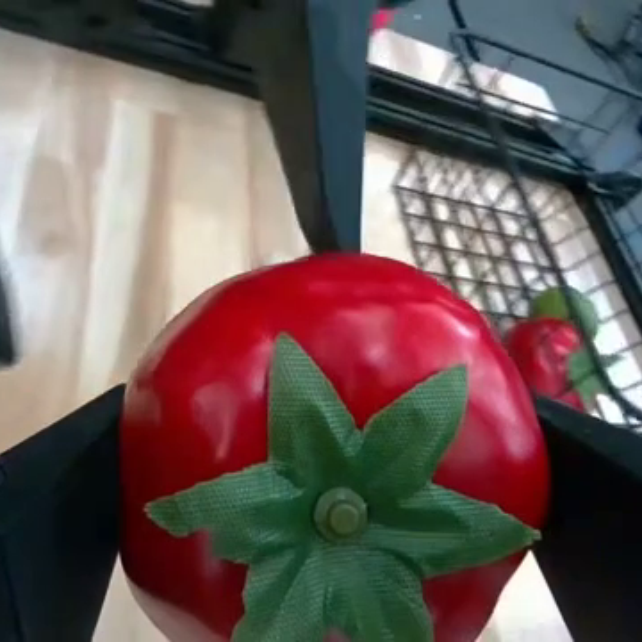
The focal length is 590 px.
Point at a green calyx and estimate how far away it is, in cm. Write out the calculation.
Pixel: (337, 519)
Edges: (243, 596), (467, 381)
Apparent span = √((467 - 243)² + (596 - 381)²) = 310 px
Actual span ≈ 3.9 cm
Distance = focal length × actual span / apparent span = 590 × 3.9 / 310 = 7.4 cm
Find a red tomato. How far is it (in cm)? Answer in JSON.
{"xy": [380, 323], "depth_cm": 7.7}
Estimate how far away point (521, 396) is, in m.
0.08
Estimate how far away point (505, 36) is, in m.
2.92
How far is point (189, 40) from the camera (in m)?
0.45
